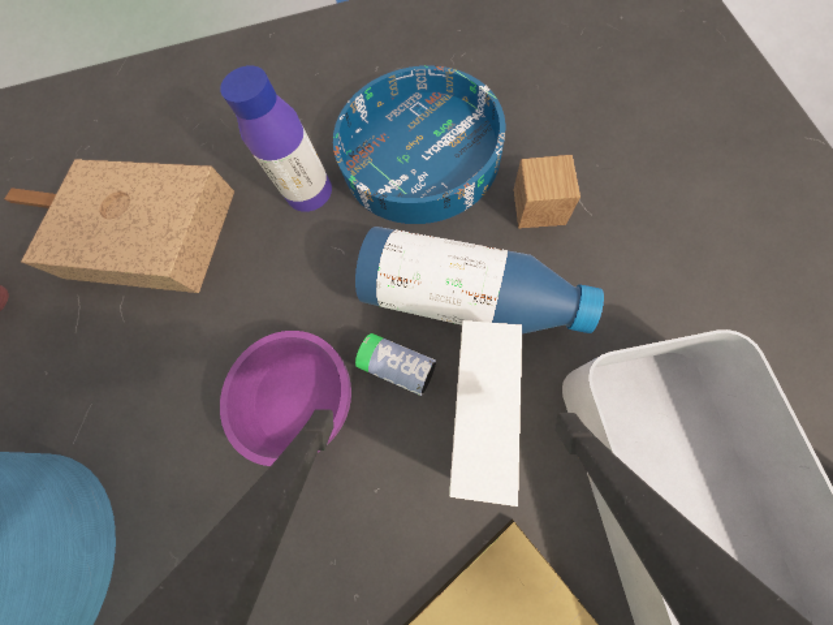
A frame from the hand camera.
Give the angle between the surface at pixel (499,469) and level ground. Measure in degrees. Around 0°
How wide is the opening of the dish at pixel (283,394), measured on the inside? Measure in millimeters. Around 78 millimeters
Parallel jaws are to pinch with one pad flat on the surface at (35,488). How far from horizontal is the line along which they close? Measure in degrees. Around 4°
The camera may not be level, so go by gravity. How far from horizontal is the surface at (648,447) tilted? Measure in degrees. Around 0°
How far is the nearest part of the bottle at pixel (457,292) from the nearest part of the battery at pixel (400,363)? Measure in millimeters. Around 20 millimeters
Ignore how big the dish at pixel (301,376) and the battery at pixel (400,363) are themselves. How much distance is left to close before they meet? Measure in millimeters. Around 7 millimeters
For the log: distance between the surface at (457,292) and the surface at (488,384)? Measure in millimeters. Around 64 millimeters
